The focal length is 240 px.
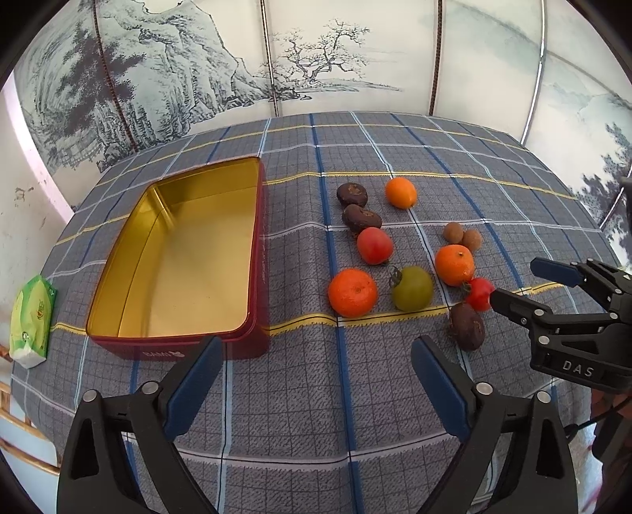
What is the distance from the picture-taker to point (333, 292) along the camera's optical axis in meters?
0.186

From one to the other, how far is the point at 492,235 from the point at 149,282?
41.8 centimetres

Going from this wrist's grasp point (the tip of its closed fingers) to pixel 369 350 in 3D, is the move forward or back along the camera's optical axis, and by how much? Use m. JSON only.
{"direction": "forward", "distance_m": 0.050}

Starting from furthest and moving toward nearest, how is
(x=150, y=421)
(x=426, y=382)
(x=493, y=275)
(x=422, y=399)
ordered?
1. (x=493, y=275)
2. (x=422, y=399)
3. (x=426, y=382)
4. (x=150, y=421)

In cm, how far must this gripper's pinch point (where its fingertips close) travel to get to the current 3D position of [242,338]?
5.3

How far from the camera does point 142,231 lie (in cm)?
25.8

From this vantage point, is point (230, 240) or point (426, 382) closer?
point (426, 382)

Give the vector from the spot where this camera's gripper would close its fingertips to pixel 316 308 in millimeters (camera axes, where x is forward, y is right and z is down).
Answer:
(62, -1, -3)

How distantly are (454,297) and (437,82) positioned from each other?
0.723 metres

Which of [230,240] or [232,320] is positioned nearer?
[232,320]

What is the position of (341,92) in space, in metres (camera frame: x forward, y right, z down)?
(0.575, 0.073, -0.516)

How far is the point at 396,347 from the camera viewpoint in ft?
0.590

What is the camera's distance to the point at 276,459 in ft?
0.397

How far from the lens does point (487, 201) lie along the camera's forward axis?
0.949 feet

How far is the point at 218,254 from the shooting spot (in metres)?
0.250

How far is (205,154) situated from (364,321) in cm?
44.4

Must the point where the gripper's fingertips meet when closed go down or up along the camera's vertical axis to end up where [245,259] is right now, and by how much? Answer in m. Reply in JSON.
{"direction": "up", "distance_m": 0.043}

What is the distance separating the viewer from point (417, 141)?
16.01 inches

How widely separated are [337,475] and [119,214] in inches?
19.28

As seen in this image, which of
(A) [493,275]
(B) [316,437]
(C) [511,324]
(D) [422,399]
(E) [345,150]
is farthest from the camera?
(E) [345,150]

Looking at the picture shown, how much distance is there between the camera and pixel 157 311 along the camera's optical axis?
0.209 meters

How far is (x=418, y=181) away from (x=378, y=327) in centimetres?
23.7

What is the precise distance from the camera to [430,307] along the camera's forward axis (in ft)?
0.653

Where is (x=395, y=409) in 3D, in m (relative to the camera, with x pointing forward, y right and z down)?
(0.150, 0.058, 0.104)

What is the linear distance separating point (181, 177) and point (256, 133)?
0.247m

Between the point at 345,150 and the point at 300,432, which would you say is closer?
the point at 300,432

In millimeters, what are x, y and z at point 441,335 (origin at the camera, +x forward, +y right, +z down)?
(183, 107, 57)
